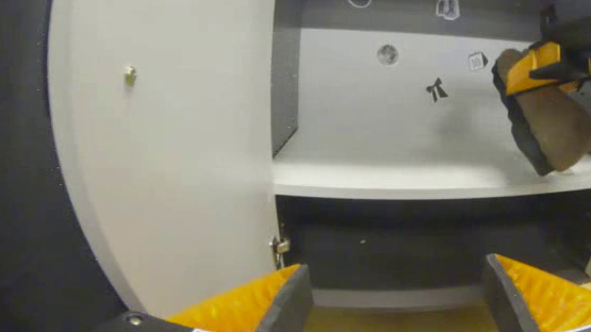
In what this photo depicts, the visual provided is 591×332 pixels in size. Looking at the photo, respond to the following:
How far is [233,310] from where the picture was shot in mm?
123

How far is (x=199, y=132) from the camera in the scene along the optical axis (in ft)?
0.708

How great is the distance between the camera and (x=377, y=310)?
422 millimetres

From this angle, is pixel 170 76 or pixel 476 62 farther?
pixel 476 62

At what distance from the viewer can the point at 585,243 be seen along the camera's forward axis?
39.4cm

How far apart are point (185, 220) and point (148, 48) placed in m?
0.115

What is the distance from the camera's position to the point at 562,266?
0.406 m

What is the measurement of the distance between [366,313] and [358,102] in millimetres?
411

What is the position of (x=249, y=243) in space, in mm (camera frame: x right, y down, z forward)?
(-47, 86, 326)

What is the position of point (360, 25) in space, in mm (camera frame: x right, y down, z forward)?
(108, -282, 546)

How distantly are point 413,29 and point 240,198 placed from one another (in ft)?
1.524

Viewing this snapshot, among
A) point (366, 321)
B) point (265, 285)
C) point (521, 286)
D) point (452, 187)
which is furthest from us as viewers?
point (366, 321)

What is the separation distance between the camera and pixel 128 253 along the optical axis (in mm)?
146

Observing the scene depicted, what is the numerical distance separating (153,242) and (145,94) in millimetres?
85

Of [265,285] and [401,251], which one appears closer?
[265,285]

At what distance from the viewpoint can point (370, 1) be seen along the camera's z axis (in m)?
0.524

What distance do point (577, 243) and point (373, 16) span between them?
0.587 meters

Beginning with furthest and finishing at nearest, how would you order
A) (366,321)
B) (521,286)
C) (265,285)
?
1. (366,321)
2. (265,285)
3. (521,286)

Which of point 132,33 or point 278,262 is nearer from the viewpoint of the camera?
point 132,33

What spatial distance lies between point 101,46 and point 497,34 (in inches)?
25.24

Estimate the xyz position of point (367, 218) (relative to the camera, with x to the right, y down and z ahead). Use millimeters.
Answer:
(135, 120, 651)

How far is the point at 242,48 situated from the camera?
263mm

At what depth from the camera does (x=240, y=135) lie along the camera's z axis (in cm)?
28.7
